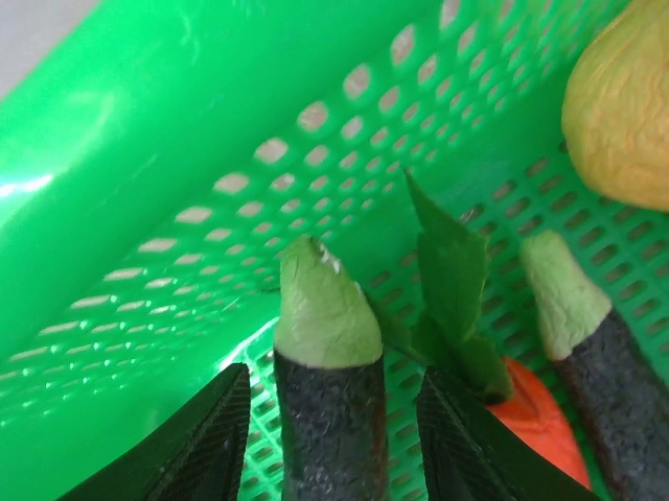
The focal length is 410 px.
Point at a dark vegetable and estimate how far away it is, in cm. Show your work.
Location: (619, 396)
Endpoints: (565, 383), (639, 349)
Size in pixels = sqrt((639 - 565)^2 + (383 - 349)^2) = 81 px
True size: about 2.0 cm
Depth = focal length * true size / size in pixels = 410 * 2.0 / 81 = 10.1 cm
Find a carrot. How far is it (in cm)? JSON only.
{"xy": [533, 414], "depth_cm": 9.9}
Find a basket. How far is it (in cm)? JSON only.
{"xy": [186, 136], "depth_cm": 4.8}
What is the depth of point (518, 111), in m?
0.114
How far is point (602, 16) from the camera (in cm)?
8.8
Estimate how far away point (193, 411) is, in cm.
7.3
